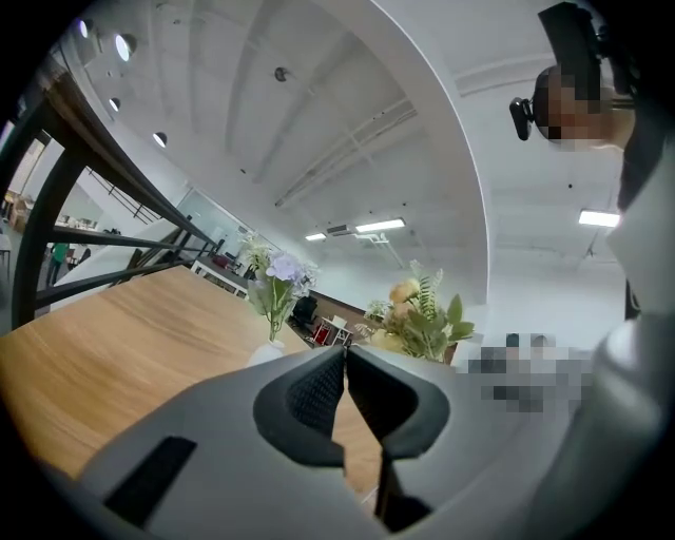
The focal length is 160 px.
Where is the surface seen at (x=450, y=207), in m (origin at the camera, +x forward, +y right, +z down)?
(2.328, 1.923, -1.071)

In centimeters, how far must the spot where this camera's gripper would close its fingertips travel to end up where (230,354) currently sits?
39.4

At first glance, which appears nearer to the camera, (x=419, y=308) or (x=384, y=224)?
(x=419, y=308)

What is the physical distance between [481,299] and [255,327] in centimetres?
291.9

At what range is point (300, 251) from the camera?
599.3cm

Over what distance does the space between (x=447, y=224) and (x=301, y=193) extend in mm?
3578

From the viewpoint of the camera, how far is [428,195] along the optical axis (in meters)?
2.411

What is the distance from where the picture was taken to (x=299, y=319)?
474.8 cm

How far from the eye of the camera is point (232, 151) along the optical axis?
138.15 inches

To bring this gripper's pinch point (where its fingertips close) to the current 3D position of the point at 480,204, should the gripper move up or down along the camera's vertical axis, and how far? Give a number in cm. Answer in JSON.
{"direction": "up", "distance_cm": 53.9}

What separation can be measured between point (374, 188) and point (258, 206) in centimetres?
407.6

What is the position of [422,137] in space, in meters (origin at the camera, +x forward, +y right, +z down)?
(1.647, 1.120, -1.785)

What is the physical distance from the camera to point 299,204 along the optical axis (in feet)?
15.603

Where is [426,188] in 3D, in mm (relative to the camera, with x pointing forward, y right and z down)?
(2317, 1461, -1361)

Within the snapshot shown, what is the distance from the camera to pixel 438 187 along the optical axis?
7.133ft

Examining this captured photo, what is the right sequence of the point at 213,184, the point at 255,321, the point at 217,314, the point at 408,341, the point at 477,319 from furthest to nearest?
the point at 213,184 > the point at 477,319 > the point at 255,321 > the point at 217,314 > the point at 408,341

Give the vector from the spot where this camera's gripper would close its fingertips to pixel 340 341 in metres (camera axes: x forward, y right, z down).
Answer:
(3.709, 0.001, 1.783)

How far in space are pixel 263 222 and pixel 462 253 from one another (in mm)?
5871

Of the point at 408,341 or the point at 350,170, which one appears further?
the point at 350,170

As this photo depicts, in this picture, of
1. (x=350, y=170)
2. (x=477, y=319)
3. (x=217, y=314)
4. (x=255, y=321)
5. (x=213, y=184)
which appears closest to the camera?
(x=217, y=314)

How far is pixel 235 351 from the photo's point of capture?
357mm

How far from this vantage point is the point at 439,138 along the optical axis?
707mm

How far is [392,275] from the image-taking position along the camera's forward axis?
12.995 feet

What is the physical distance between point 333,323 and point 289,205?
3943 mm

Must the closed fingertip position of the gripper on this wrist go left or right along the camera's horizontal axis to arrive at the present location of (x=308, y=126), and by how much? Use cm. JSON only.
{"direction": "left", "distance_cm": 55.7}

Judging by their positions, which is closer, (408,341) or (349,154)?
(408,341)

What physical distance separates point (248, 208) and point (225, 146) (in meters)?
2.124
